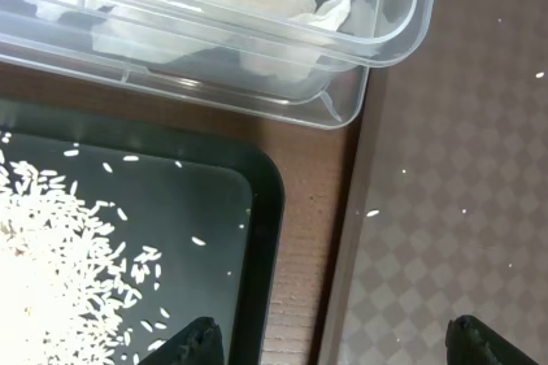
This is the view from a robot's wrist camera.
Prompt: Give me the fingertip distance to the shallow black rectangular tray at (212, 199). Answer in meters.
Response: 0.138

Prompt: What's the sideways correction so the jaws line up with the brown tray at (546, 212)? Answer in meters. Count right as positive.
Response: +0.139

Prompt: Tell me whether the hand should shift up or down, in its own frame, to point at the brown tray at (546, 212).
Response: down

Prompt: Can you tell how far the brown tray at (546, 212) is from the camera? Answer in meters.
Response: 0.272

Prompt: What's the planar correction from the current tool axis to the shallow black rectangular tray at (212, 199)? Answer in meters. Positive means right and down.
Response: [-0.061, +0.028]

